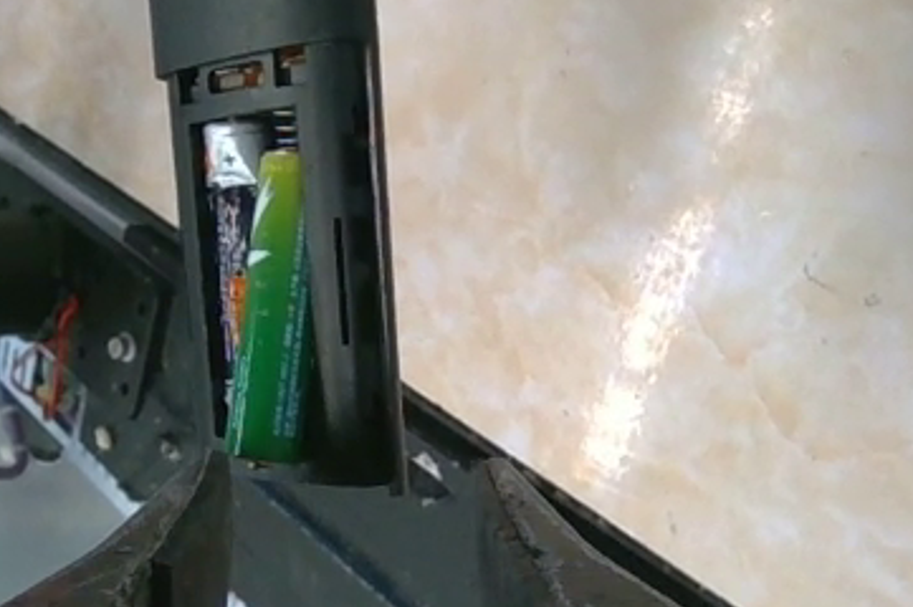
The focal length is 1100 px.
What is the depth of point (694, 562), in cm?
31.2
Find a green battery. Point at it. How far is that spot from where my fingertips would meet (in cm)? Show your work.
Where the fingertips would meet: at (348, 477), depth ≈ 14.9 cm
Green battery: at (269, 383), depth ≈ 14.7 cm
Ahead = object depth - fingertip depth = 14.7 - 14.9 = -0.2 cm
Right of the fingertips ≈ -1.1 cm
Down from the fingertips ≈ -1.3 cm
Distance = sqrt(ahead^2 + right^2 + down^2) = sqrt((-0.2)^2 + (-1.1)^2 + (-1.3)^2) = 1.7 cm
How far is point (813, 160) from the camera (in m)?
0.281
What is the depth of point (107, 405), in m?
0.518
